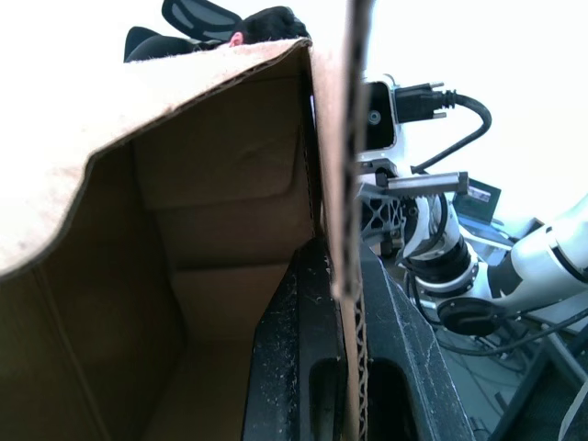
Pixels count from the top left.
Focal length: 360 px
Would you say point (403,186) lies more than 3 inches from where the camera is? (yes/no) yes
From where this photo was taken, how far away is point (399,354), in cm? roughly 6.0 centimetres
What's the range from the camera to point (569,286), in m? roughly 0.307 metres
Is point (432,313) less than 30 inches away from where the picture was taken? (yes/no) yes
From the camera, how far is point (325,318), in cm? roughly 6.5 centimetres
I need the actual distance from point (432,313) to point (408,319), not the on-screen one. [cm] roughly 36.7 centimetres
